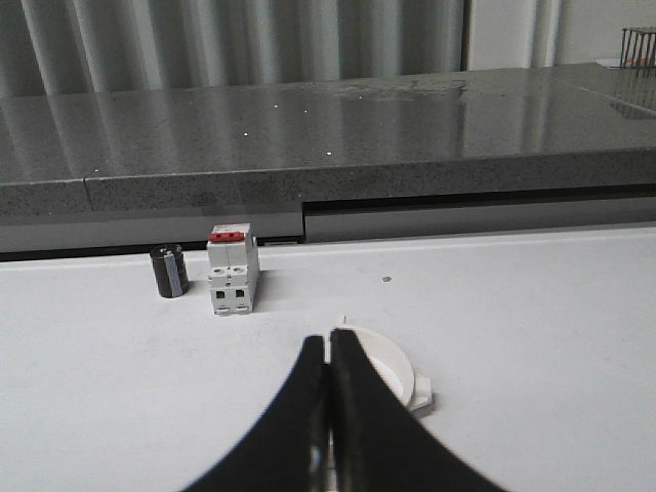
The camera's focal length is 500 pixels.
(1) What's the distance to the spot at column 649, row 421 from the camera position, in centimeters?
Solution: 32.7
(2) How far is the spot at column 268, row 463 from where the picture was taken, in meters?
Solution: 0.067
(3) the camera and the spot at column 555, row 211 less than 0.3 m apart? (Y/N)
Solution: N
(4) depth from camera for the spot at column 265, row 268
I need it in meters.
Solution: 0.537
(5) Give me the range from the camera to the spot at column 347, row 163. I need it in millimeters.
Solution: 541
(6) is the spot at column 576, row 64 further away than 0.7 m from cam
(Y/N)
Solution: Y
